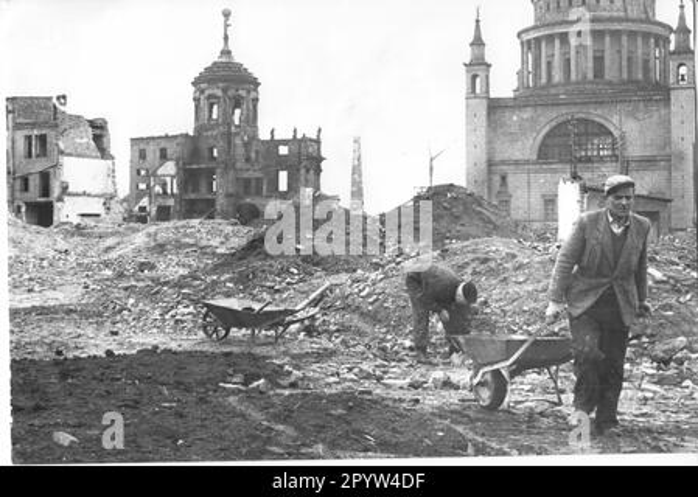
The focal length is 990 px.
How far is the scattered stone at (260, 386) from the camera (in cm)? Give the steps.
Endpoints: (248, 384), (272, 390)
Real size ≈ 24.6 cm
Size in the image = √((272 − 248)² + (390 − 384)²) = 25 px
Distance from the camera = focal length × real size / size in the image = 990 × 24.6 / 25 = 974.2 cm
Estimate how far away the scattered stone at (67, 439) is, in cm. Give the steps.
Endpoints: (52, 433), (77, 442)
Real size ≈ 21.8 cm
Size in the image = √((77 − 52)² + (442 − 433)²) = 27 px
Distance from the camera = focal length × real size / size in the image = 990 × 21.8 / 27 = 799.3 cm
